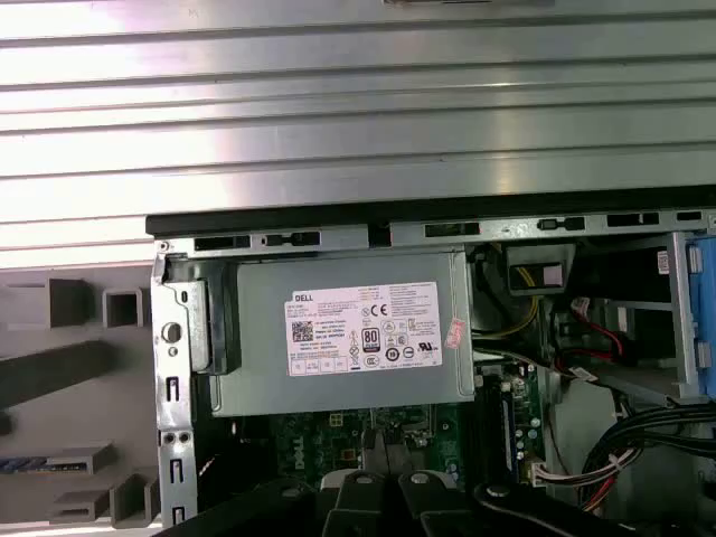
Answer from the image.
Could you work out the distance between the surface at 100,442 and the surface at 63,170? A rough figure will do. Spell it out. twenty-four centimetres
Could you work out the distance between the surface at 62,233 and the surface at 256,85? A rough figure will do. Spell it out. twenty-one centimetres
Could you work out the distance between the surface at 698,152 and the surface at 505,209? A rough figure will do. Spell it out. thirty centimetres
I'd like the distance from the camera to the surface at 63,170. A rough figure will do. Spell it out. thirty-eight centimetres
From where the camera stands, is the surface at 253,365 or the surface at 62,233 closer? the surface at 253,365
